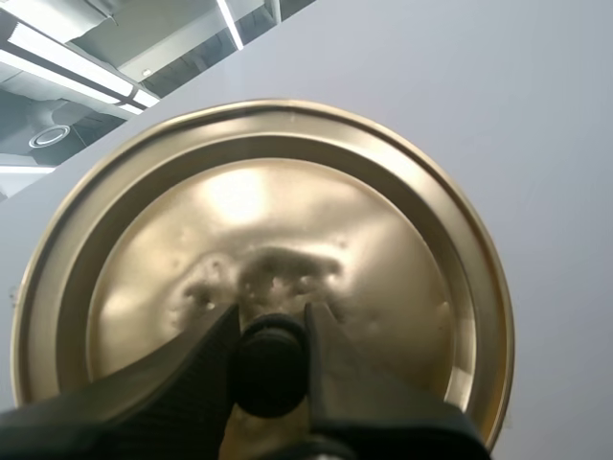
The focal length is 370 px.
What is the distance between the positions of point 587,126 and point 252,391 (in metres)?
0.39

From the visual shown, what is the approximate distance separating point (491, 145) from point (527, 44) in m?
0.11

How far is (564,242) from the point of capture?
1.080 ft

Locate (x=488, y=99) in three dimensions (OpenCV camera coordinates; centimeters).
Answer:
(16.6, -12.3, 35.0)

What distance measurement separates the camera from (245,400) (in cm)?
11.1

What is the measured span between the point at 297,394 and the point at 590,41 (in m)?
0.44

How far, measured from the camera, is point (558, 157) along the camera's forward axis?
343 mm

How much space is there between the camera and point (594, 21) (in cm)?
36.3

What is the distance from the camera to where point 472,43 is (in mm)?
358

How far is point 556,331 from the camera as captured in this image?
318 mm

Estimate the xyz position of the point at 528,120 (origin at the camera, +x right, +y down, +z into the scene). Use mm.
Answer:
(204, -103, 350)

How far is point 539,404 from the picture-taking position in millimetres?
311

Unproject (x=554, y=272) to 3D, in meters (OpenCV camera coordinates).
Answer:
(0.212, 0.038, 0.325)

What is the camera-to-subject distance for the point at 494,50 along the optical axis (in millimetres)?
358

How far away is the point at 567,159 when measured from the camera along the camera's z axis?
342mm
